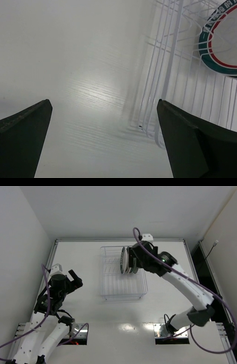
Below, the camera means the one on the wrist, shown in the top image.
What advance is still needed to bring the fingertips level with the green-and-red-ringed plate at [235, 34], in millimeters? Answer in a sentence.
Counting only the direction the gripper points, the green-and-red-ringed plate at [235, 34] is ahead of the jaw tips by 265 millimeters.
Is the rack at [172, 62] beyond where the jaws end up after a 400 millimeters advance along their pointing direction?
Nope
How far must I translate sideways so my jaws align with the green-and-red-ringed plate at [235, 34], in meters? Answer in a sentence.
The TCP must translate sideways to align with the green-and-red-ringed plate at [235, 34], by 0.295 meters right.
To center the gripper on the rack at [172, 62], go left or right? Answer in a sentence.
With the gripper as reference, the rack at [172, 62] sits to the right.
